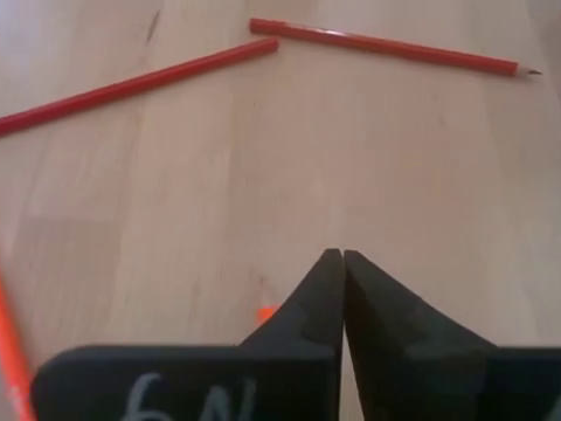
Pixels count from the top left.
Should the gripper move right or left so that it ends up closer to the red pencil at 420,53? Right.
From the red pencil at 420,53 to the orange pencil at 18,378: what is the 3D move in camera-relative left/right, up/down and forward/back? 0.181 m to the left; 0.159 m down; 0.077 m back.
